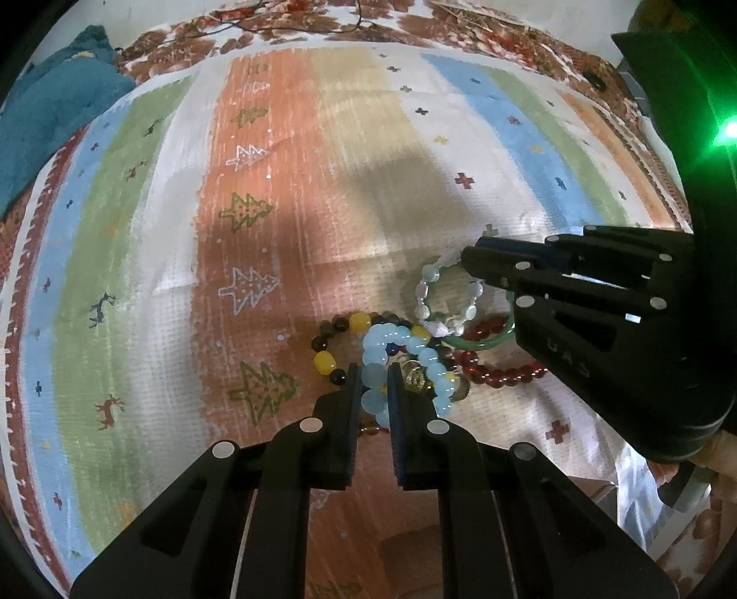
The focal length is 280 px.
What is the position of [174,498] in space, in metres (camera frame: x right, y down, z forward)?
(-0.048, 0.047, 0.043)

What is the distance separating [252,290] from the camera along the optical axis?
17.6 centimetres

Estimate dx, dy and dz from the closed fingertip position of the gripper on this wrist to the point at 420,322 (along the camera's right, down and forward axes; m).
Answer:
(0.031, -0.023, 0.055)

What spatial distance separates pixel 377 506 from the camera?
14.0 cm

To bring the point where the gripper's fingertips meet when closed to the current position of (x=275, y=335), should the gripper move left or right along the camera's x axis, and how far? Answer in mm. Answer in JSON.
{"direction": "left", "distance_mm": 61}

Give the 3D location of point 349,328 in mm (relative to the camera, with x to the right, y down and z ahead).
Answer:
(-15, 15, 178)

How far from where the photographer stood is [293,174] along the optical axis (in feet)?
0.70

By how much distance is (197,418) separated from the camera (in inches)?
5.54

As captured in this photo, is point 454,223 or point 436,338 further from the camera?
point 454,223

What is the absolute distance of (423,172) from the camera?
232mm

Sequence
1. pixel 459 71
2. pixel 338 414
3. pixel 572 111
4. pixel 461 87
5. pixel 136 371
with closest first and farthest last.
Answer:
1. pixel 338 414
2. pixel 136 371
3. pixel 461 87
4. pixel 459 71
5. pixel 572 111

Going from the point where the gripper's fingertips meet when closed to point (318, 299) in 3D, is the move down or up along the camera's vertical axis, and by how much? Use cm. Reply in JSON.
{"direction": "up", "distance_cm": 3.8}

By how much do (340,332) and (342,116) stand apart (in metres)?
0.22

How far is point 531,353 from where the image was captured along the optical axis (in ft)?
0.29

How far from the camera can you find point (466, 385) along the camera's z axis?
17.5cm

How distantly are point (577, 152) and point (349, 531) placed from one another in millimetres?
530

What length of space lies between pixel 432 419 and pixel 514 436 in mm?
128

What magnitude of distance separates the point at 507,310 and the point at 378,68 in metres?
0.36

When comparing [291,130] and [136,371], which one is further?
[291,130]

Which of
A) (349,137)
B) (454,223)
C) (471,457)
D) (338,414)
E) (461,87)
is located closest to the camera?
(471,457)

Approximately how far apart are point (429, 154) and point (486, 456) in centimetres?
25.6

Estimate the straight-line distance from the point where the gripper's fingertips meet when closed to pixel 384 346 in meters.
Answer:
0.02

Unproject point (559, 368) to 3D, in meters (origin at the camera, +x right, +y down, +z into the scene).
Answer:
(0.059, 0.021, 0.075)

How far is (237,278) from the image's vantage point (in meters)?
0.18

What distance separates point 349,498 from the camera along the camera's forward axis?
0.456 feet

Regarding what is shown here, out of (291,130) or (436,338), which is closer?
(436,338)

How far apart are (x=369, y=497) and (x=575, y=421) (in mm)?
168
